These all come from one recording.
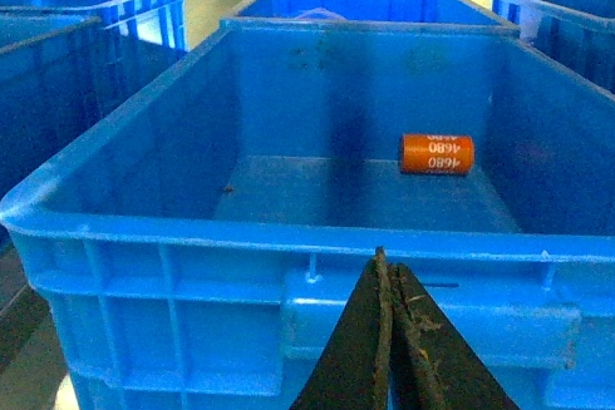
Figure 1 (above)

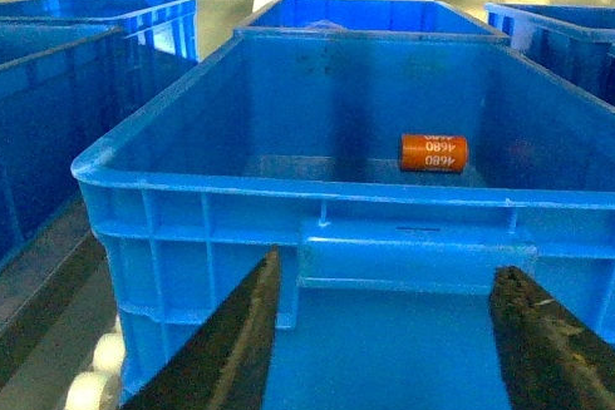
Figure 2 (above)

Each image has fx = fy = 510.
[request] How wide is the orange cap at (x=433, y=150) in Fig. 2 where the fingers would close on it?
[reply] 42 mm
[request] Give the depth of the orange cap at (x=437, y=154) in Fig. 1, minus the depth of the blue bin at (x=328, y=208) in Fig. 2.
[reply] 335 mm
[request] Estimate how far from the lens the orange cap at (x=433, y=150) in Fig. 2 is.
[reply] 599 mm
